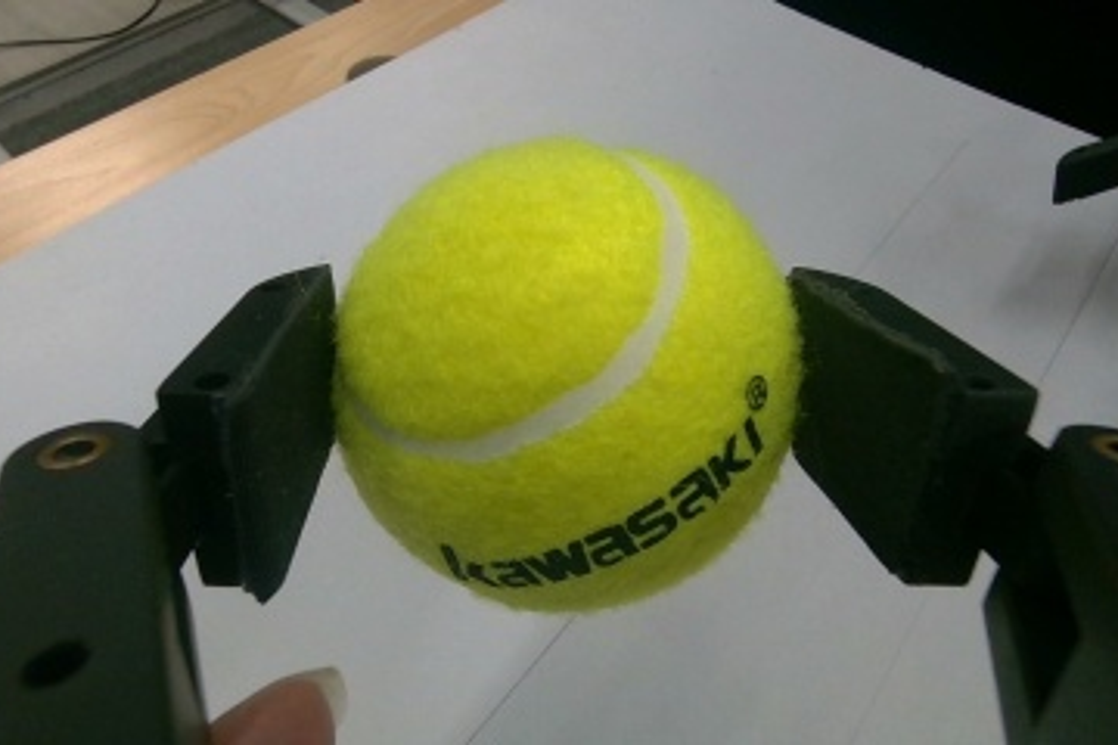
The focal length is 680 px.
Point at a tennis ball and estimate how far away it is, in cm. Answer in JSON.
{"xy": [566, 380], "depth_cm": 6.3}
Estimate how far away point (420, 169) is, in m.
0.365
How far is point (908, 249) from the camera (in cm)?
35.4
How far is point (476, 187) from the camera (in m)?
0.072
